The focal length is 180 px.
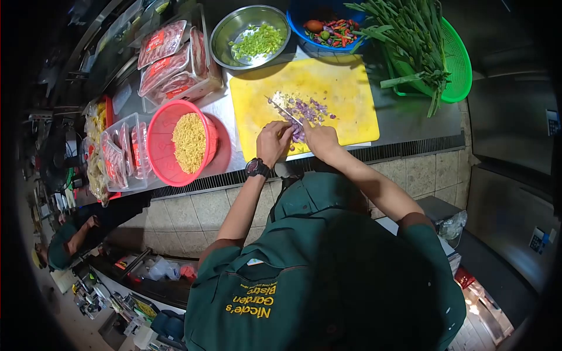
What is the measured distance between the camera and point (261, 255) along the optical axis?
0.265m

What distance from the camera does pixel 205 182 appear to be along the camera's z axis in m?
1.464

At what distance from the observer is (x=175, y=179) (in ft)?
1.641

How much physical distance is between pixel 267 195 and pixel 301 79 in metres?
1.053

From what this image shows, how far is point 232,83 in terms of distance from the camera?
1.677 ft

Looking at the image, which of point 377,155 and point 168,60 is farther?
point 377,155

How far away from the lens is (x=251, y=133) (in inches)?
21.60

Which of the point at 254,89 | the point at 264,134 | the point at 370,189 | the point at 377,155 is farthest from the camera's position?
the point at 377,155

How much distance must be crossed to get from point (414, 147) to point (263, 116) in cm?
137.7

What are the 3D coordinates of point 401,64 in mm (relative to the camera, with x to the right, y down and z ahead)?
(303, -304, 354)

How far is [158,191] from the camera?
1452 mm

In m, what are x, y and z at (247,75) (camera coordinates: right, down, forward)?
(-0.143, -0.324, 0.506)

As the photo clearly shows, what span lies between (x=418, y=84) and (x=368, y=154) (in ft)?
3.177

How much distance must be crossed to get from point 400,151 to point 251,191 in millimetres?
1342

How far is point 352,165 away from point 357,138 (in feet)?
0.613

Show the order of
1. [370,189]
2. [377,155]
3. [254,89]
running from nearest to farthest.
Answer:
[370,189] < [254,89] < [377,155]

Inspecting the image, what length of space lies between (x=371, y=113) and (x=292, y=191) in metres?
0.349

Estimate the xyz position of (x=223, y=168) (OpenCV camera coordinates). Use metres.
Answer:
(-0.232, -0.024, 0.583)

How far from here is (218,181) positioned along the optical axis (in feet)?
4.784

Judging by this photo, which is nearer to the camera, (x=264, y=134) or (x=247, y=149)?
(x=264, y=134)

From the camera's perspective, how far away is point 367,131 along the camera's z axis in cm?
52.4

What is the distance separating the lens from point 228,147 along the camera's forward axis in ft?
1.862
